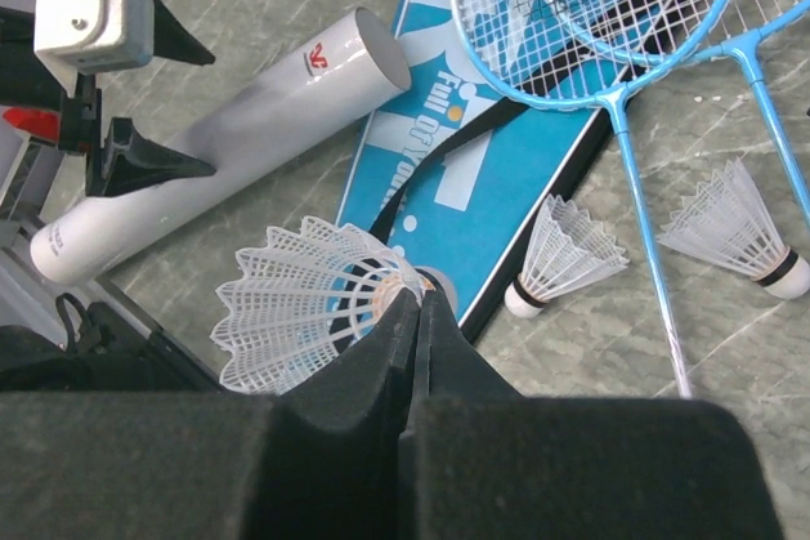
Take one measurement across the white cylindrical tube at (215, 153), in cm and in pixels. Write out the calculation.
Real span: about 5.8 cm
Edge pixels: (197, 123), (238, 189)
Span in the image = sqrt((238 - 197)^2 + (189 - 123)^2) = 78 px
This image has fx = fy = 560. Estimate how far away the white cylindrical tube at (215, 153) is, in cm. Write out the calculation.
Depth = focal length * real span / span in the image = 560 * 5.8 / 78 = 41.6 cm
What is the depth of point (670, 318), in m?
0.326
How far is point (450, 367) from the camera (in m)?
0.089
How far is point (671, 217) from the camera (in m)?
0.351
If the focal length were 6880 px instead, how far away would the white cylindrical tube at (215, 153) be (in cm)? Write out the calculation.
Depth = focal length * real span / span in the image = 6880 * 5.8 / 78 = 511.6 cm
